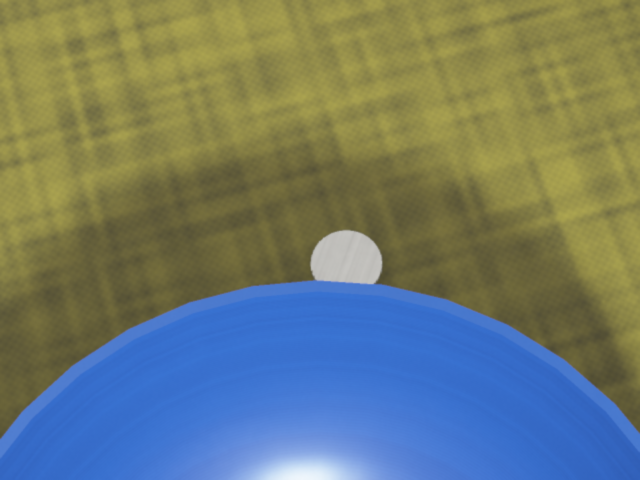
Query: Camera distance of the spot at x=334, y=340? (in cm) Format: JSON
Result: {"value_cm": 44.1}
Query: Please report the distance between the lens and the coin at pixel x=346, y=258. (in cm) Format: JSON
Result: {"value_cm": 49.5}
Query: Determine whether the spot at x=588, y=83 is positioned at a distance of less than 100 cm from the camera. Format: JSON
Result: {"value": true}
